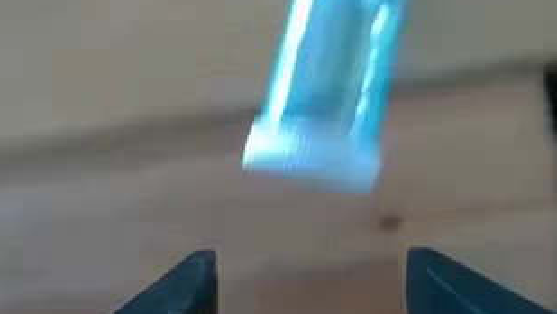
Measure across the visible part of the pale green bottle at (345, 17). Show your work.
Physical size ≈ 2.4 cm
Opposite edges: (290, 5), (401, 30)
Size in the image = √((401 − 290)² + (30 − 5)²) = 114 px
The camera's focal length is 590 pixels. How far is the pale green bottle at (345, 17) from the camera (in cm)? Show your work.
Depth = focal length × physical size / size in the image = 590 × 2.4 / 114 = 12.4 cm
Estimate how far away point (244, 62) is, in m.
0.135
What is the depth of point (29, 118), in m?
0.144
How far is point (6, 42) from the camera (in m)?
0.148
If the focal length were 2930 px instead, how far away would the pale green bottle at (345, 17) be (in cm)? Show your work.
Depth = focal length × physical size / size in the image = 2930 × 2.4 / 114 = 61.7 cm
